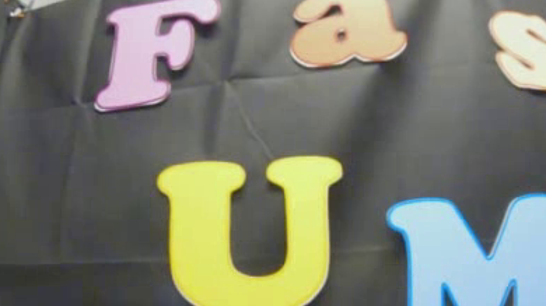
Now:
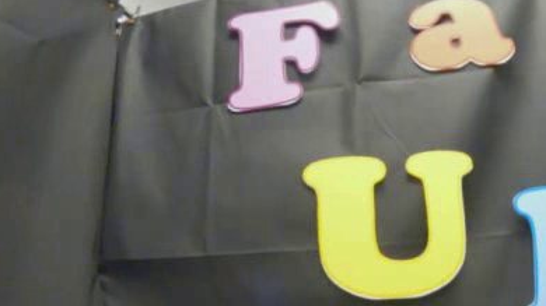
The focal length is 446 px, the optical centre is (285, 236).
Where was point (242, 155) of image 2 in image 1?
[104, 159]
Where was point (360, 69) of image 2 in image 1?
[233, 65]
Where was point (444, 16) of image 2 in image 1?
[333, 7]
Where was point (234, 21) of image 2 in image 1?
[113, 15]
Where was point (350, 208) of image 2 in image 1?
[204, 218]
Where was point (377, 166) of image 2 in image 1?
[235, 173]
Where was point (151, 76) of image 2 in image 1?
[29, 73]
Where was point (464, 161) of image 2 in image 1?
[332, 168]
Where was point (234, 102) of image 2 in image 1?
[100, 101]
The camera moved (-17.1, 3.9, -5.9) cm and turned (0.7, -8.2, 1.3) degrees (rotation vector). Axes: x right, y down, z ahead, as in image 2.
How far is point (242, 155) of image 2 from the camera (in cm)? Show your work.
In image 1: (104, 159)
Lens distortion: too large to triangulate
Depth by eye ≈ 102.3 cm
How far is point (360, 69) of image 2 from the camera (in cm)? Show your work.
In image 1: (233, 65)
Lens distortion: too large to triangulate
Depth by eye ≈ 99.9 cm
